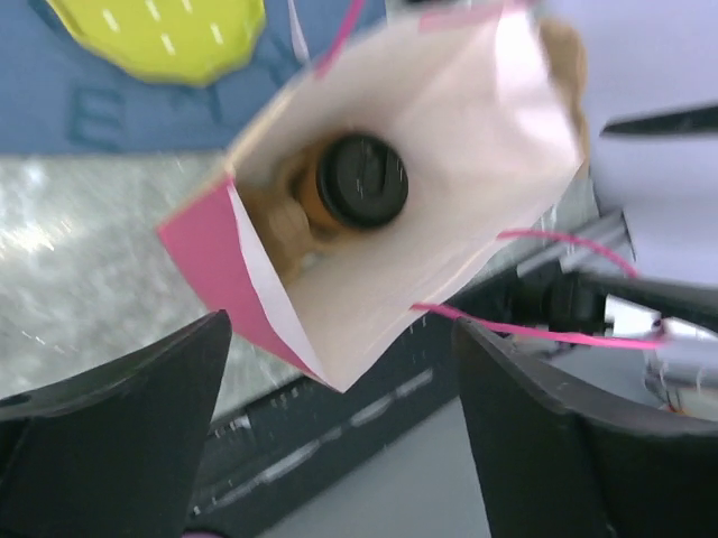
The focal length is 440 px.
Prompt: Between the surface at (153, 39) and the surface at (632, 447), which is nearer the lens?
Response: The surface at (632, 447).

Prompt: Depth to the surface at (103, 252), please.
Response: About 38.6 cm.

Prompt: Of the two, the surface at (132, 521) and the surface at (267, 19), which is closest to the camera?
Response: The surface at (132, 521).

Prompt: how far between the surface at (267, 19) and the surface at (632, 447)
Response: About 51.1 cm.

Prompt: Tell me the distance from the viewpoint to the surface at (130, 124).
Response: About 39.5 cm.

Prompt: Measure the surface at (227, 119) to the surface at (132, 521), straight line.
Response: About 41.0 cm.

